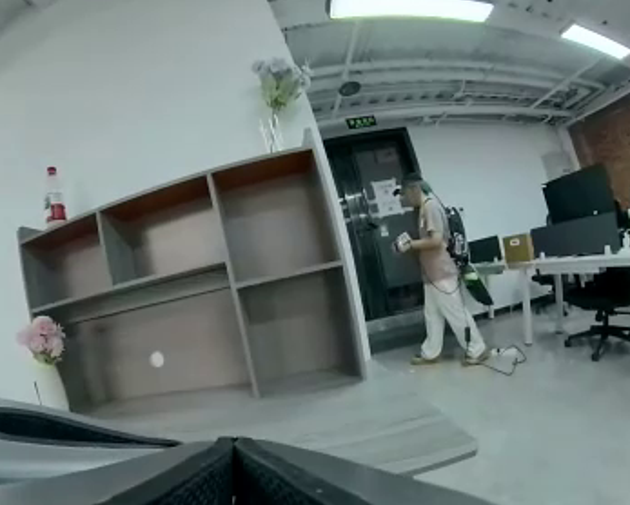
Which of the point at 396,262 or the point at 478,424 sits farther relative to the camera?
the point at 396,262

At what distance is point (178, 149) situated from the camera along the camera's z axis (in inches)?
29.21

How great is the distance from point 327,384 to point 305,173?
1.812 feet

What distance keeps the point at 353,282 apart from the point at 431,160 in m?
3.717

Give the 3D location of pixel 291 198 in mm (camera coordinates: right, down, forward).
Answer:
(-61, -148, 763)

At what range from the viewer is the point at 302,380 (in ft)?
2.154

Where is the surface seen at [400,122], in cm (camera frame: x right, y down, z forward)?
(120.8, -176.5, 378.1)

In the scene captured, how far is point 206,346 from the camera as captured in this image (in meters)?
0.693

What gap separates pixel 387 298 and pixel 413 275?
463mm

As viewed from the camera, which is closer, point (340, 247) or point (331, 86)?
point (340, 247)

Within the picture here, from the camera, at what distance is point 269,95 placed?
0.709 meters

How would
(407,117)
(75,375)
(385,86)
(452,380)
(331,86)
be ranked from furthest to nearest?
(407,117), (385,86), (331,86), (452,380), (75,375)

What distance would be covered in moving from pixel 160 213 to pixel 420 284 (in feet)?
11.585

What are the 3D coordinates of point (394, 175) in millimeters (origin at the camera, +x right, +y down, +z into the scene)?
(1083, -1033, 3805)

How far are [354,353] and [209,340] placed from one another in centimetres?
39.4

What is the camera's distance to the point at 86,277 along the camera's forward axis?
25.91 inches

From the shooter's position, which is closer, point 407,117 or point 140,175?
point 140,175

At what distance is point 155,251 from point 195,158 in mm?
299

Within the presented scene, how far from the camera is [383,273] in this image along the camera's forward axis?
3.646 metres

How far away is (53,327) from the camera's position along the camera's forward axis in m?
0.478

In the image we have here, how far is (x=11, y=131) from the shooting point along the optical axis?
669 millimetres

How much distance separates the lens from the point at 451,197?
3.775m

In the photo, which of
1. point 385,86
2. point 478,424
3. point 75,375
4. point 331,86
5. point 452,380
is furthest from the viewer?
point 385,86
